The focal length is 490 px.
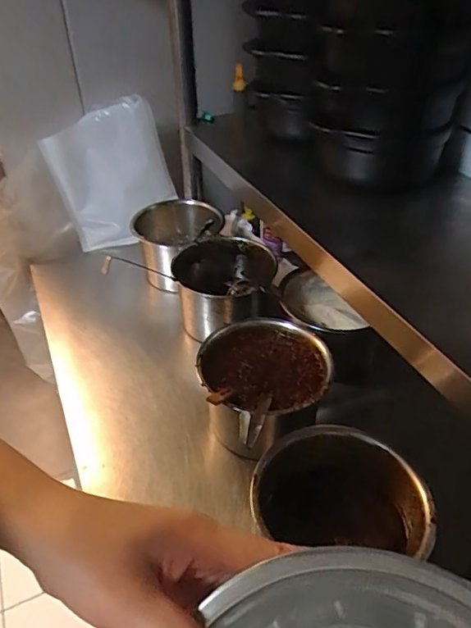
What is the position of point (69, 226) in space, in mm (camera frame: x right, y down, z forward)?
(-324, -171, 955)

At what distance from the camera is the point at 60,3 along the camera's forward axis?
0.782m

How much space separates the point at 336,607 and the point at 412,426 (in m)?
0.513

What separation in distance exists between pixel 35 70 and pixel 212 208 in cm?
37.3

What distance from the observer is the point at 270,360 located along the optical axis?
585 millimetres

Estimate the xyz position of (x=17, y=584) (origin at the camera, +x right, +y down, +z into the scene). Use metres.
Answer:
(-0.504, 0.628, 1.132)

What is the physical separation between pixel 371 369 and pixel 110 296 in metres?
0.461

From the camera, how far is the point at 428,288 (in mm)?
532

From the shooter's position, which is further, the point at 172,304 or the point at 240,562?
the point at 172,304

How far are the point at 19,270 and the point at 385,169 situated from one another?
0.670 metres

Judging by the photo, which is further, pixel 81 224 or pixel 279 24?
pixel 81 224

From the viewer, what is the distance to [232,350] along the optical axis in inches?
23.70

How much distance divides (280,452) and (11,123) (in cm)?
74.2

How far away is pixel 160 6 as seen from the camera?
746 millimetres

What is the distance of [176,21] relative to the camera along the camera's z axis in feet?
2.452

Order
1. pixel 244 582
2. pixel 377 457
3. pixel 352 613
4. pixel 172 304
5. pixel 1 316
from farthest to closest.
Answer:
pixel 1 316 → pixel 172 304 → pixel 377 457 → pixel 352 613 → pixel 244 582

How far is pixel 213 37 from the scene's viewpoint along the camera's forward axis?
0.882 meters

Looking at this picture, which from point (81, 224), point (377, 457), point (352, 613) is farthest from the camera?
point (81, 224)

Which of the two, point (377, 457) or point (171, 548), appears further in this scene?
point (377, 457)

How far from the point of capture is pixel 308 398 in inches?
20.49

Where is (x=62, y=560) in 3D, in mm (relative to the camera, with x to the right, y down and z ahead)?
(-76, 109, 217)

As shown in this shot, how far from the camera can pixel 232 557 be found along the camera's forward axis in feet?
0.734

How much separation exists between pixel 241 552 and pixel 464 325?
37.2 centimetres
